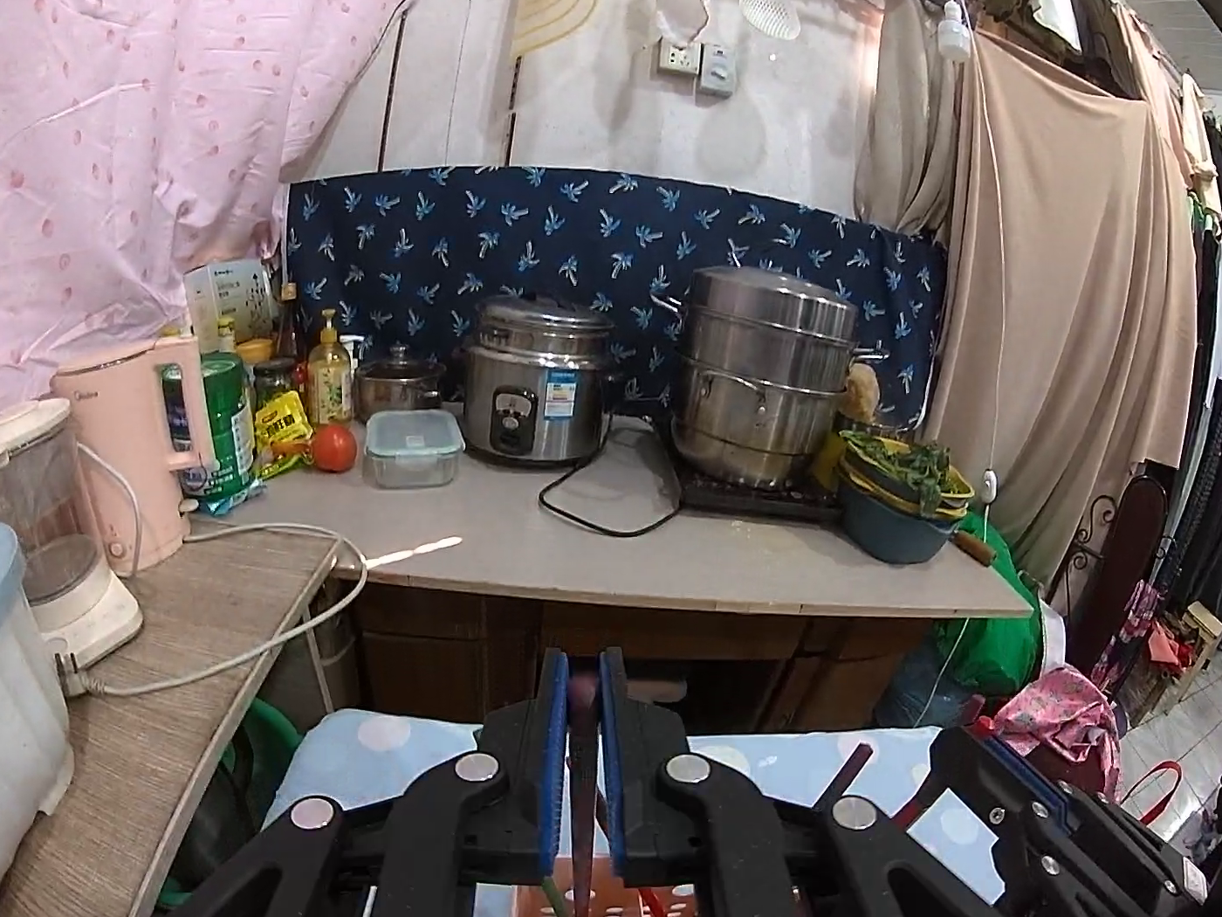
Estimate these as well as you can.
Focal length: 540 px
Quick check: width of the steel rice cooker seen at x=540, y=394 in inches? Round it. 9 in.
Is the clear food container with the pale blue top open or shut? Shut
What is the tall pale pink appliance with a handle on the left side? An electric kettle
Could you estimate how far the steel rice cooker seen at x=540, y=394 is from the camera in inches? Round it. 32 in.
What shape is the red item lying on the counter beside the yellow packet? Round
